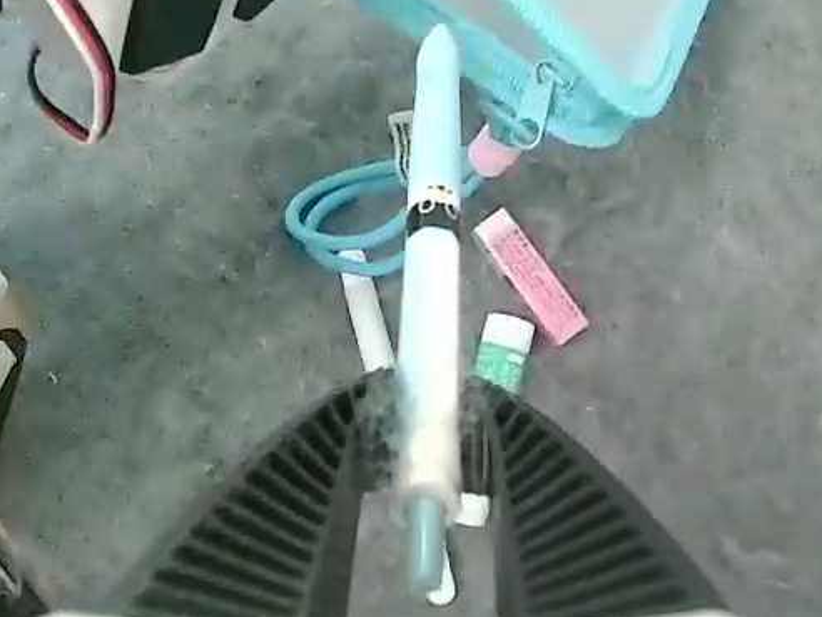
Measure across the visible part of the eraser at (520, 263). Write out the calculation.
Real span ~ 6.0 cm
Edges: (486, 219), (575, 335)
Span in pixels = sqrt((575 - 486)**2 + (335 - 219)**2) = 146 px
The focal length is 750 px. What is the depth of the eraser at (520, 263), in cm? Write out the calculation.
Depth = focal length * real span / span in pixels = 750 * 6.0 / 146 = 30.8 cm
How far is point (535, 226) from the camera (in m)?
0.322
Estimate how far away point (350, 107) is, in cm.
31.9
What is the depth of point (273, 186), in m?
0.310
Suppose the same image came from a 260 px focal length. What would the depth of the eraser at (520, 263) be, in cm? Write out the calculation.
Depth = focal length * real span / span in pixels = 260 * 6.0 / 146 = 10.7 cm
